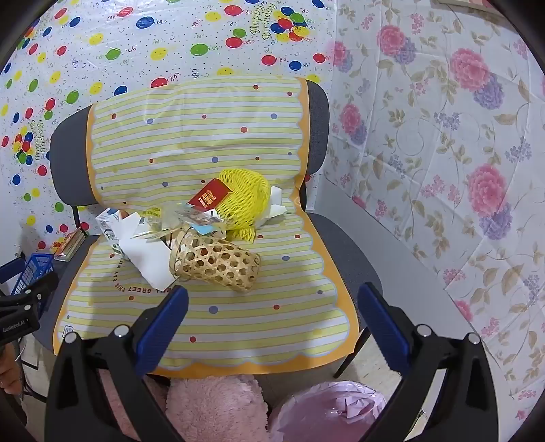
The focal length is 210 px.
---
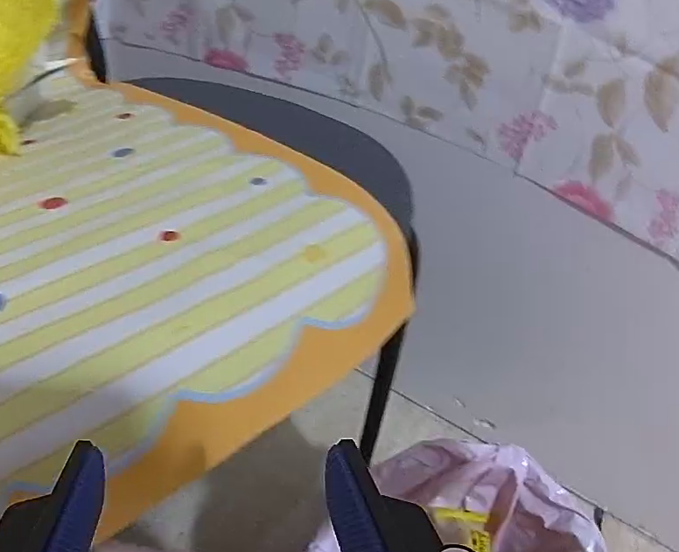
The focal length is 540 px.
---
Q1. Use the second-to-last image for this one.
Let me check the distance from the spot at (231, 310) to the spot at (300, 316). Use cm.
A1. around 10.9 centimetres

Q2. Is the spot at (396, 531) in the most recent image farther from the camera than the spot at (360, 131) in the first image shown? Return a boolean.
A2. false

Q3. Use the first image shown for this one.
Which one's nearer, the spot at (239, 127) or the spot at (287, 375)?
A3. the spot at (239, 127)

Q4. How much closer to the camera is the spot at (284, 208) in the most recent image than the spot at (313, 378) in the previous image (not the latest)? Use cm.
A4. 27.9 centimetres

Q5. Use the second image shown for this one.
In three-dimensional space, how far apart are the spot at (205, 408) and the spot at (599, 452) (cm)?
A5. around 69.8 centimetres

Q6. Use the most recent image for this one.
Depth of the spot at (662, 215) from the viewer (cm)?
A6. around 53.4 centimetres

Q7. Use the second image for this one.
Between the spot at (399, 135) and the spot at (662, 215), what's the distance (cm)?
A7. around 33.3 centimetres

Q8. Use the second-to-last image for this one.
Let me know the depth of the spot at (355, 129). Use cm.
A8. around 61.1 centimetres

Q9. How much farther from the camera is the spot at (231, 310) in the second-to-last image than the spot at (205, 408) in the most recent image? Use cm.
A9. 9.6 centimetres

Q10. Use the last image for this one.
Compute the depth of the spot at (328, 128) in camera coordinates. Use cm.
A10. around 41.8 centimetres

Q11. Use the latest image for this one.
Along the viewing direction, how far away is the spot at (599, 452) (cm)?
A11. around 70.9 centimetres

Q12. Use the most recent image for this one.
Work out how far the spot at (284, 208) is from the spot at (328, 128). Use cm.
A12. around 13.4 centimetres

